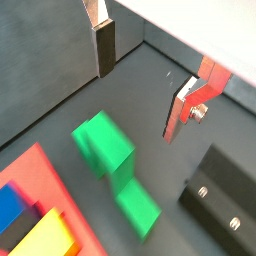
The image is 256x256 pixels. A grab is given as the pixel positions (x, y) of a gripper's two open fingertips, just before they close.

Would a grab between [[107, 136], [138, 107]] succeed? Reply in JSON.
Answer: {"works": false, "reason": "finger_hits_object"}

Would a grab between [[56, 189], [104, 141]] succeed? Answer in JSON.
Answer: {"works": false, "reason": "finger_hits_object"}

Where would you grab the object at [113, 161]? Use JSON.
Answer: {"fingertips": [[86, 180], [129, 135]]}

